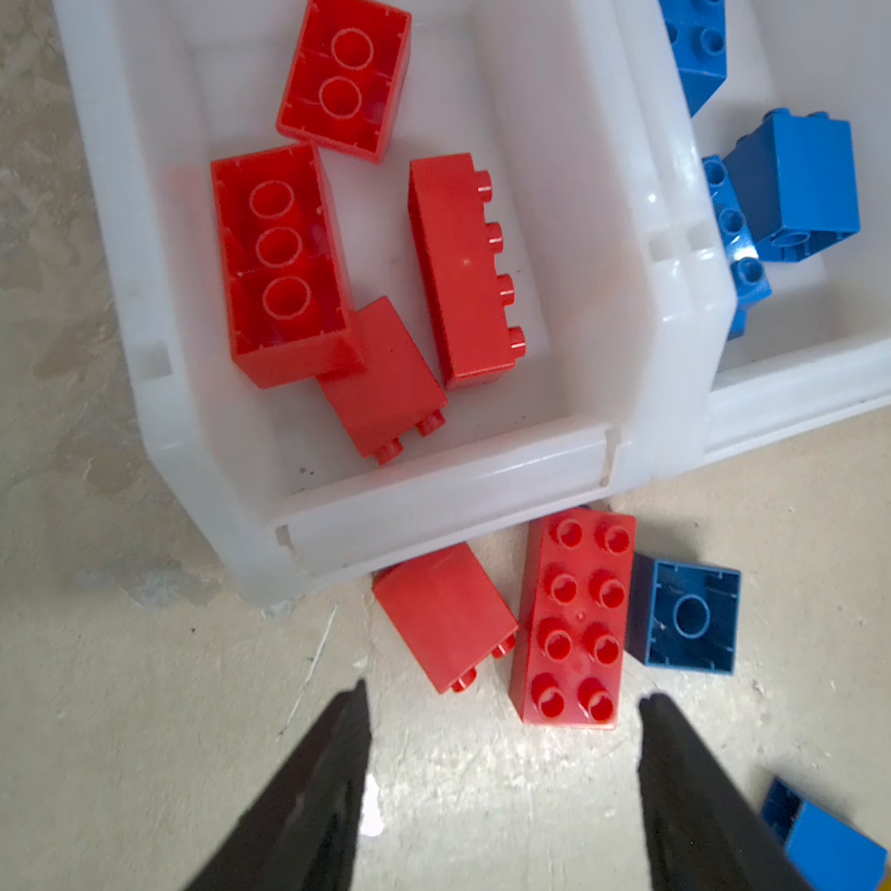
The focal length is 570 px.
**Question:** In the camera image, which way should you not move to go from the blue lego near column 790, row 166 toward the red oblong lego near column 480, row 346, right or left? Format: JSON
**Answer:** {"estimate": "right"}

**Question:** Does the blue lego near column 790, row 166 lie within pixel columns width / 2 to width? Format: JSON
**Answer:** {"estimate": "yes"}

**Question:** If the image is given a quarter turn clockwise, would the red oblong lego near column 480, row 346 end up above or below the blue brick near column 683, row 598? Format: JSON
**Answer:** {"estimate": "above"}

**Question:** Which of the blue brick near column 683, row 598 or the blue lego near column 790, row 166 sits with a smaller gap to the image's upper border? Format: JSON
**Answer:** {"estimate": "the blue lego"}

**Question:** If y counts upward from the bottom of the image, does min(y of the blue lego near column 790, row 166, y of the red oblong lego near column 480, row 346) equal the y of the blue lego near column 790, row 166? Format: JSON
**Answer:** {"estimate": "no"}

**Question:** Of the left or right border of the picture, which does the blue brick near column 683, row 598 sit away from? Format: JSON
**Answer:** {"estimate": "left"}

